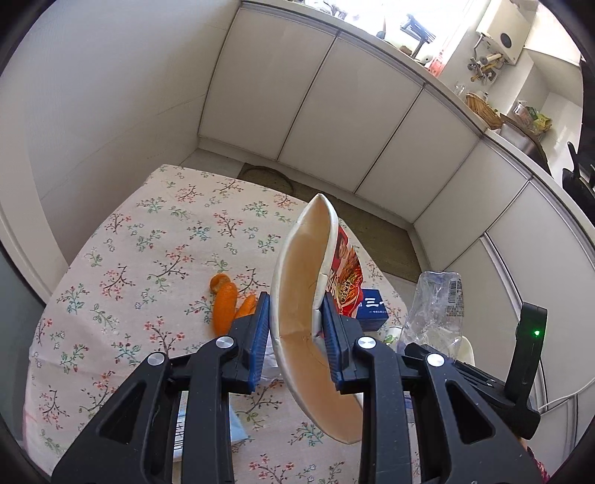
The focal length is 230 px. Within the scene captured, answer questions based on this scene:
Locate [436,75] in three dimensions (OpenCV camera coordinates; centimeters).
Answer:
(89.6, -107.5, 96.7)

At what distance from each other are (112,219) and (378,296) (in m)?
0.466

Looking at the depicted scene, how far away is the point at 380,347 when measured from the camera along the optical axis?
0.234ft

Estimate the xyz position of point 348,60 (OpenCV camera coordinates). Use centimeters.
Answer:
(19.0, -68.3, 63.9)

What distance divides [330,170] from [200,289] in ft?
2.804

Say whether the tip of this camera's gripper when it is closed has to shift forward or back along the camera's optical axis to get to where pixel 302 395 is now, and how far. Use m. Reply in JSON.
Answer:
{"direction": "back", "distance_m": 0.040}

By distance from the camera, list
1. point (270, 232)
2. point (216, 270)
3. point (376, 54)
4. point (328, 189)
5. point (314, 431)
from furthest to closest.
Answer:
point (328, 189) > point (376, 54) > point (270, 232) > point (216, 270) > point (314, 431)

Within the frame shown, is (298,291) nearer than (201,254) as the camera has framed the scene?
Yes

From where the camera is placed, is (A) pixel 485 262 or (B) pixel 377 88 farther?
(B) pixel 377 88

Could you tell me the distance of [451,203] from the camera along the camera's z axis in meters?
0.902

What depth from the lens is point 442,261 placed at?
0.877 metres

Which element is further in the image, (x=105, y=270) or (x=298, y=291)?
(x=105, y=270)

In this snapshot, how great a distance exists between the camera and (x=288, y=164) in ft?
3.256

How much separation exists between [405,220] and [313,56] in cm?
94.5

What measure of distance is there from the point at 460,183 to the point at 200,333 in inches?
45.38

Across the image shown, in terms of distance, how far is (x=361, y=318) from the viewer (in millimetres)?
325

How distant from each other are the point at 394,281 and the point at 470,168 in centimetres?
66.2

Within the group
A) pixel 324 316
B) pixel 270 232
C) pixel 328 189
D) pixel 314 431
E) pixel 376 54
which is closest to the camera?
pixel 324 316

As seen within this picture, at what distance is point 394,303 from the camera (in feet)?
1.416

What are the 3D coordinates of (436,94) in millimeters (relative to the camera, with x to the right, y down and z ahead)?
(578, -616, 671)

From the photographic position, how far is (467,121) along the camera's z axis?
2.334ft

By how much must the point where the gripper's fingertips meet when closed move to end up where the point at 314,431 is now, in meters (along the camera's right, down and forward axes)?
(0.022, 0.203, 0.088)

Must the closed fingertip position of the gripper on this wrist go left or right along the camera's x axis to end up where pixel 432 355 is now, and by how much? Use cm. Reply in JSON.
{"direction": "right", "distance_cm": 4.8}

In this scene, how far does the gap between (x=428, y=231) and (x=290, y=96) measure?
2.932 feet

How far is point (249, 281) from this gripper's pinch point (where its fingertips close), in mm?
219

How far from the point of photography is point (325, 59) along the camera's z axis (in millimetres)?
647

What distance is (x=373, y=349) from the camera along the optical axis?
2.79 inches
